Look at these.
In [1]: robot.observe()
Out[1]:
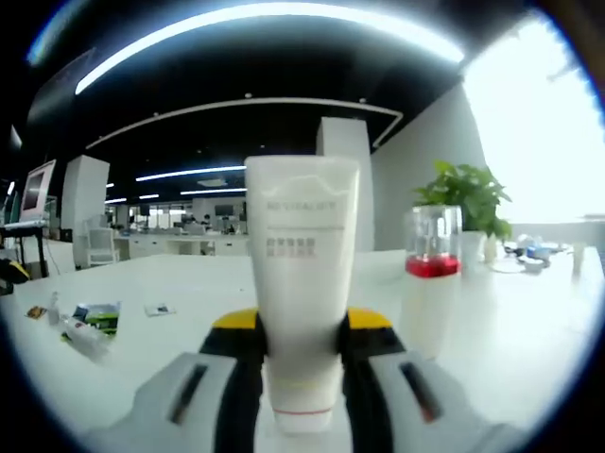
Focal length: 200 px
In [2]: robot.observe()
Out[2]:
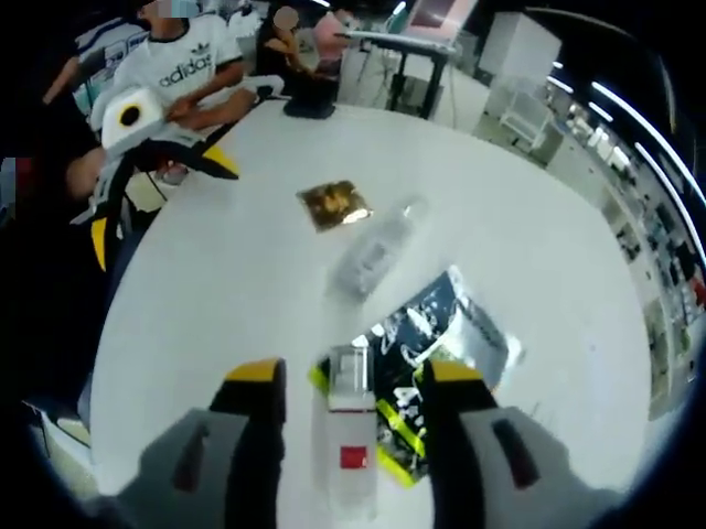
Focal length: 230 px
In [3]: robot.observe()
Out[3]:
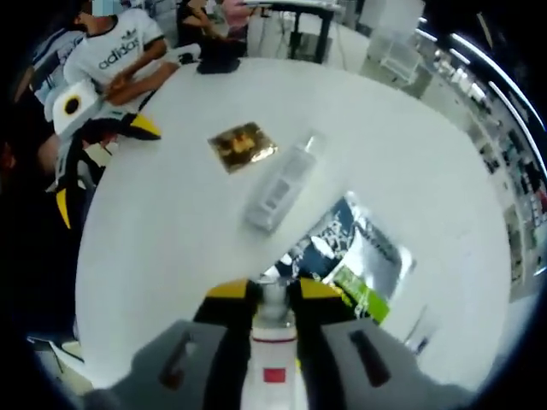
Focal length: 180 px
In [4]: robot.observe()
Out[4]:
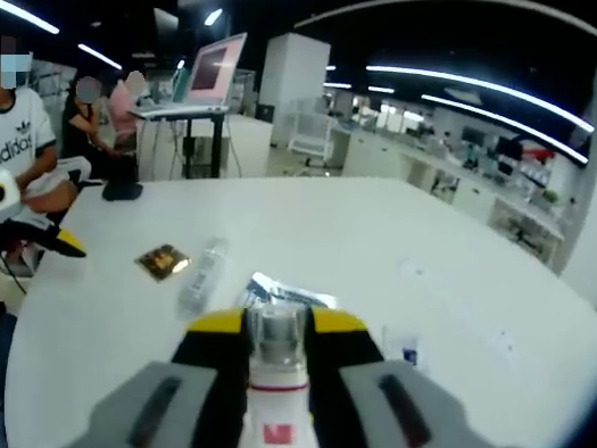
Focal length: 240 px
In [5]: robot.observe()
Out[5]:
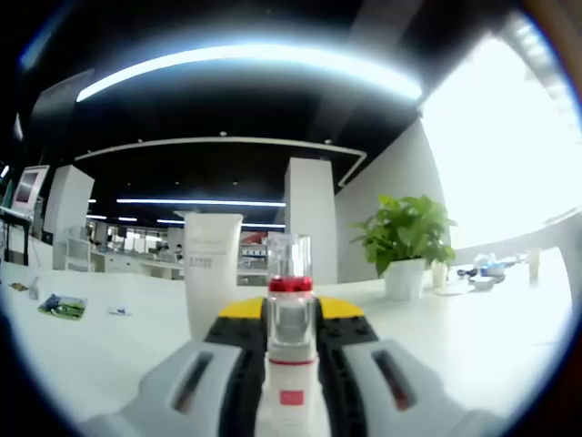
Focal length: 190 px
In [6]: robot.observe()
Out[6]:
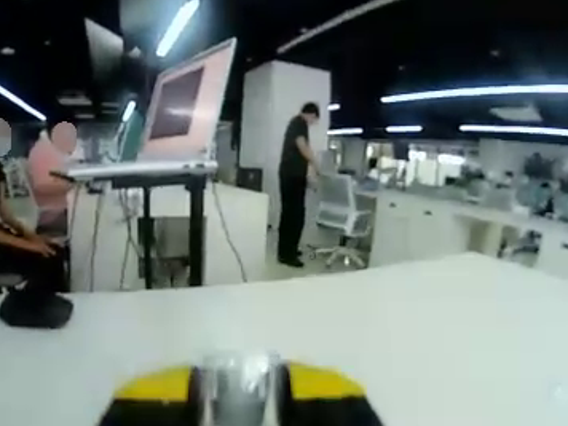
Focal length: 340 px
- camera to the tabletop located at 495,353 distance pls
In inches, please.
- About 13.3in.
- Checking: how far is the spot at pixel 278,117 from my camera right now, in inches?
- I'd estimate 182.2in.
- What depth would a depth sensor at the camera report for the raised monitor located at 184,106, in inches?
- Roughly 25.7in from the viewpoint.
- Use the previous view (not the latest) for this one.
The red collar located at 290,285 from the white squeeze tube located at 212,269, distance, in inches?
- My estimate is 2.7in.
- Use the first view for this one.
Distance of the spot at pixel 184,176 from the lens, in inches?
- I'd estimate 192.3in.
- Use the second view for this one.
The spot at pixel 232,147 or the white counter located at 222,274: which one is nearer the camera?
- Closer: the white counter located at 222,274
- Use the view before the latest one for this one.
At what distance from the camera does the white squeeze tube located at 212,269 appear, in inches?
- Estimated at 6.0in.
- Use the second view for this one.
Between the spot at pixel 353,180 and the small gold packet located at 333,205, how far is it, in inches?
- About 2.0in apart.
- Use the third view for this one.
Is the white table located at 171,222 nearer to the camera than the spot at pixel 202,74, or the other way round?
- The closer one is the white table located at 171,222.
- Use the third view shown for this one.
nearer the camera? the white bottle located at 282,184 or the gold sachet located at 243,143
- The closer one is the white bottle.
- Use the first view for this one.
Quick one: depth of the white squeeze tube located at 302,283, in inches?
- Somewhere near 3.4in.
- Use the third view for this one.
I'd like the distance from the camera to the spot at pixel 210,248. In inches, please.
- It's 5.9in away.
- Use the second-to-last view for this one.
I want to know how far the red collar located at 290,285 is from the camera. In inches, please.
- Depth: 5.8in.
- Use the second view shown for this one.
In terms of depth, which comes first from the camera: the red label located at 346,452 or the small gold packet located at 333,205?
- The red label, by the look of it.
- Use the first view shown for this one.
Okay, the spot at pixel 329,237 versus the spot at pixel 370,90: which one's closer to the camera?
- The spot at pixel 329,237, it seems.
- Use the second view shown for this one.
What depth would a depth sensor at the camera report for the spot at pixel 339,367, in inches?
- 5.1in or so.
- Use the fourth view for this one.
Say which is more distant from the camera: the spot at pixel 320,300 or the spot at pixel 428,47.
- The spot at pixel 428,47 is further away.
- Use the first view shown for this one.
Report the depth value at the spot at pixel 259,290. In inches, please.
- Estimated at 3.5in.
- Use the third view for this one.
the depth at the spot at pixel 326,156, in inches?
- 8.1in or so.
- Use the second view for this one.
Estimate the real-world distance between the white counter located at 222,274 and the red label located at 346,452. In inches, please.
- It's about 6.5in.
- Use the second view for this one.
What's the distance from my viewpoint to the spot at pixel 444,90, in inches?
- Maybe 53.1in.
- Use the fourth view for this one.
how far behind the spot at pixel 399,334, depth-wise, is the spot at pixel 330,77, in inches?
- 187.6in more distance.
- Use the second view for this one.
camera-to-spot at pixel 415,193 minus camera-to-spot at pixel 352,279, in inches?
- Depth difference is 4.1in.
